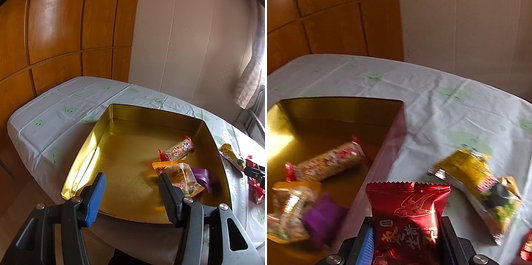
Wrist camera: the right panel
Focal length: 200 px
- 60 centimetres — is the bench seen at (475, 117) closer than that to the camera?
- yep
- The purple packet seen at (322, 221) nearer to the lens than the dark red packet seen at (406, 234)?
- nope
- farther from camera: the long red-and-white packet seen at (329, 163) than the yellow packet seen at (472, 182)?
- yep
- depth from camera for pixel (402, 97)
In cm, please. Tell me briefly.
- 37.2 centimetres or so.
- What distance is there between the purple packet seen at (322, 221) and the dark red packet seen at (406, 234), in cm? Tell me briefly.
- Roughly 11.7 centimetres.
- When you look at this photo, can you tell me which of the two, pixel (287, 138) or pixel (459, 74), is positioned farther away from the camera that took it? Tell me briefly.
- Pixel (459, 74).
